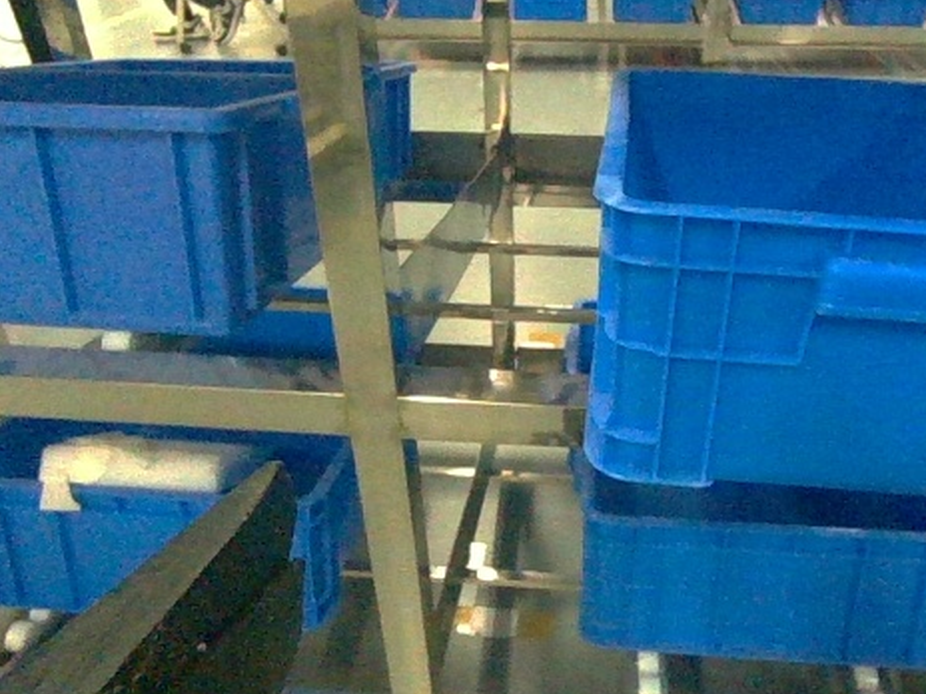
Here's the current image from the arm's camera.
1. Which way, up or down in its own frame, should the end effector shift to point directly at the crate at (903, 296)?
down
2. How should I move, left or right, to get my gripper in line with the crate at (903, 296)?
right
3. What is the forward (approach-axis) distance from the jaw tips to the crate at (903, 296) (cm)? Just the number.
24.3
